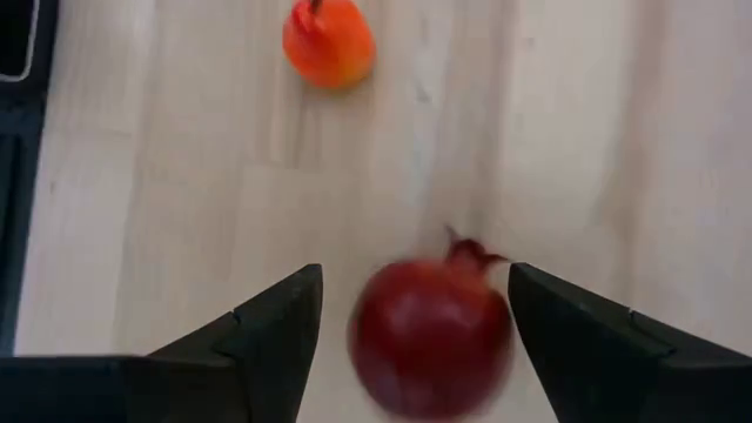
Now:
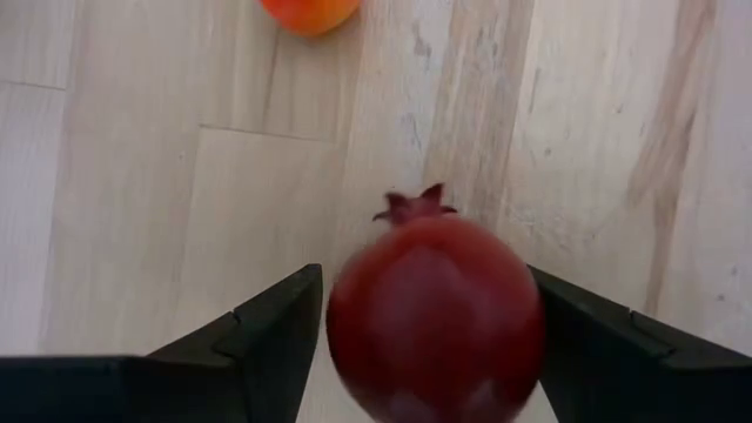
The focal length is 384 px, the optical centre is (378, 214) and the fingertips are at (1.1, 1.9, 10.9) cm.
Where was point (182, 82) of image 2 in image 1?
[229, 127]
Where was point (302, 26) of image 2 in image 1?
[325, 83]
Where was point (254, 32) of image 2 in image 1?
[287, 88]
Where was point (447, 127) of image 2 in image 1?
[444, 160]
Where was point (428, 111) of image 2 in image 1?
[429, 146]
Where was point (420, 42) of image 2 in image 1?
[421, 92]
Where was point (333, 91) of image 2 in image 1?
[351, 134]
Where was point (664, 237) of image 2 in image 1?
[627, 242]
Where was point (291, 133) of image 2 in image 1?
[318, 167]
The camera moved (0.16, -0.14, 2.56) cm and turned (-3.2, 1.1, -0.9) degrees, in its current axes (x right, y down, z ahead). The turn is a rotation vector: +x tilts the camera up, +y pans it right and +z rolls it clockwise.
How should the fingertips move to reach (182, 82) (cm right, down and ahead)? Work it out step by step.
Same point in image 1: (229, 127)
Lens distortion: small
Without the rotation = (229, 127) rotated by (3.2, -1.1, 0.9) degrees = (220, 101)
Parallax in x = 220 - 182 = 38 px
Pixels from centre = 220 - 378 = -158 px
Depth = (focal length * move right - pixels from centre * move ahead) / parallax = (384 * 0.16 - (-158) * 2.56) / 38 = (61.44 - (-404.48)) / 38 = 465.92 / 38 = 12.3 cm
Right of the camera = (x - centre x) * depth / focal length = (182 - 378) * 12.3 / 384 = -6.3 cm
Down from the camera = (y - centre y) * depth / focal length = (82 - 214) * 12.3 / 384 = -4.2 cm
Offset = (right, down, depth) - fingertips = (-6.3, -4.2, 12.3) - (1.1, 1.9, 10.9) = (-7.4, -6.1, 1.4) cm
Would closing now pinch that exact spot? no
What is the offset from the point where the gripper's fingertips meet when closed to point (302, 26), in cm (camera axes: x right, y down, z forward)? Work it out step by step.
Same point in image 1: (325, 83)
Lens distortion: small
Without the rotation = (325, 83) rotated by (3.2, -1.1, 0.9) degrees = (319, 57)
Parallax in y = 57 - 26 = 31 px
Pixels from centre = 57 - 214 = -157 px
Depth = (focal length * move down - pixels from centre * move ahead) / parallax = (384 * (-0.14) - (-157) * 2.56) / 31 = (-53.76 - (-401.92)) / 31 = 348.16 / 31 = 11.2 cm
Right of the camera = (x - centre x) * depth / focal length = (302 - 378) * 11.2 / 384 = -2.2 cm
Down from the camera = (y - centre y) * depth / focal length = (26 - 214) * 11.2 / 384 = -5.5 cm
Offset = (right, down, depth) - fingertips = (-2.2, -5.5, 11.2) - (1.1, 1.9, 10.9) = (-3.3, -7.4, 0.3) cm
Would closing now pinch that exact spot? no
